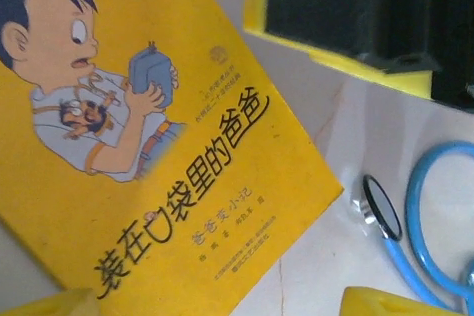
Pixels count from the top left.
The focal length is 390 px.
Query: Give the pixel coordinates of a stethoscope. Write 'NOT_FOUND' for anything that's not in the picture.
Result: (415, 196)
